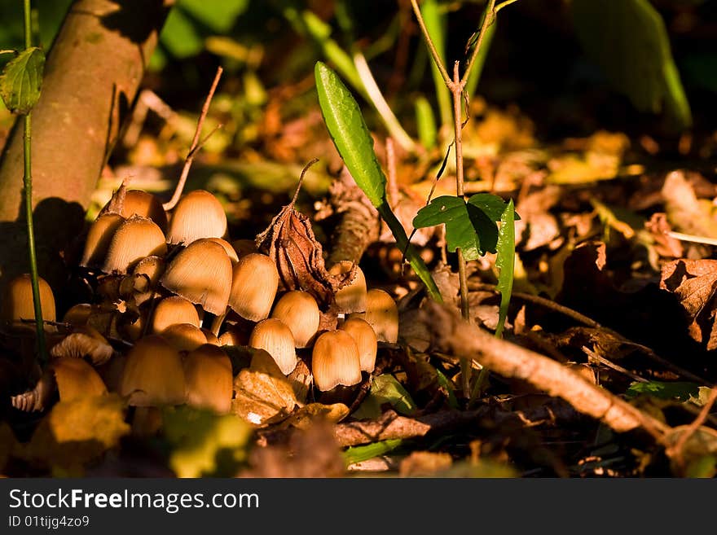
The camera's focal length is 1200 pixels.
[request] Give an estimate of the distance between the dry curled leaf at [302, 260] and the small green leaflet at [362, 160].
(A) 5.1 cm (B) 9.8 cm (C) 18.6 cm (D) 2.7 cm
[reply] (A)
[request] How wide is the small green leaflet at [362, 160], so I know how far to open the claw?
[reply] 1.3 cm
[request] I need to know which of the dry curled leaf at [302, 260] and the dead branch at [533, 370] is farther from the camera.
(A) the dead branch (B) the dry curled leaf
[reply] (B)
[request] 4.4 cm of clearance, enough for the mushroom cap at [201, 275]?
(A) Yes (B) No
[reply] (A)
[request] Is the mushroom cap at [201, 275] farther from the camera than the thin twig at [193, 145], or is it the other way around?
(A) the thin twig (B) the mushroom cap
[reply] (A)
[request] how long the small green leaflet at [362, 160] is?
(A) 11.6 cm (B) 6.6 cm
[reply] (A)
